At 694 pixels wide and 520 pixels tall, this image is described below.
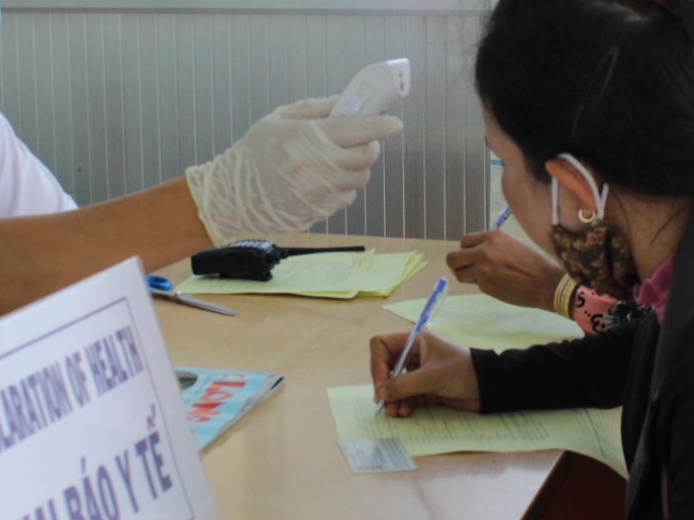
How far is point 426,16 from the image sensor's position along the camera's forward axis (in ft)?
7.53

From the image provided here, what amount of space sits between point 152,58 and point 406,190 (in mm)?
553

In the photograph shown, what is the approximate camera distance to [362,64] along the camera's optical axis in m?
2.36

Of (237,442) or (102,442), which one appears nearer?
(102,442)

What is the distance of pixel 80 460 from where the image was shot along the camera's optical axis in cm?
93

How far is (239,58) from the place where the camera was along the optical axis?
242 cm

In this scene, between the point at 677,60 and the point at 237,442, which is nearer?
the point at 677,60

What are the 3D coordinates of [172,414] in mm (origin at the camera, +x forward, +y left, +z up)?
(1049, 139, -123)

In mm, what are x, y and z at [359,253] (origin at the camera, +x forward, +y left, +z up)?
(2112, -20, 10)

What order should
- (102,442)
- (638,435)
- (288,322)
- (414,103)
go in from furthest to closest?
(414,103) > (288,322) > (638,435) > (102,442)

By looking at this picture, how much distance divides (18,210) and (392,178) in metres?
0.69

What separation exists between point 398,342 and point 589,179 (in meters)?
0.41

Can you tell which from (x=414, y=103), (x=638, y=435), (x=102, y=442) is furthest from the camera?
(x=414, y=103)

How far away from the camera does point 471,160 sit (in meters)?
2.33

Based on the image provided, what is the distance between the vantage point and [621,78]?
3.34 feet

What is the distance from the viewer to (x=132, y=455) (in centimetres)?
99

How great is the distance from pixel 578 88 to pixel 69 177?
5.59 feet

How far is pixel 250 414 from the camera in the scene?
1385 mm

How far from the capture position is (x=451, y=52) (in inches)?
90.4

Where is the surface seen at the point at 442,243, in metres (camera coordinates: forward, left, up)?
(2.21, -0.16, 0.03)

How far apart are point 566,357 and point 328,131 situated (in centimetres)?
38

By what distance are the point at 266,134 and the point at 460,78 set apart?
1.10 m

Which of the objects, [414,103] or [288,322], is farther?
[414,103]
